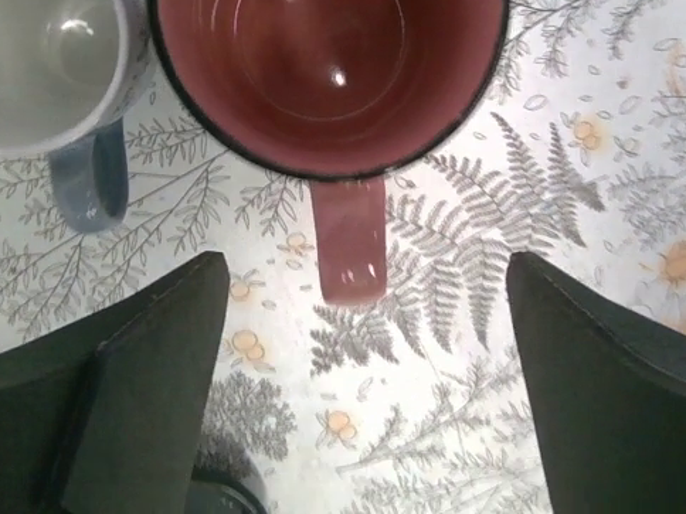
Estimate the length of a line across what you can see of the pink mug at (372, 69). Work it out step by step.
Physical size ≈ 7.9 cm
Opposite edges: (163, 69), (493, 69)
Size in pixels = 493 − 163 = 330 px
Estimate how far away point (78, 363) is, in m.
0.078
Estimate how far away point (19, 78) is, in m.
0.212
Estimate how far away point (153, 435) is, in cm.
10.0
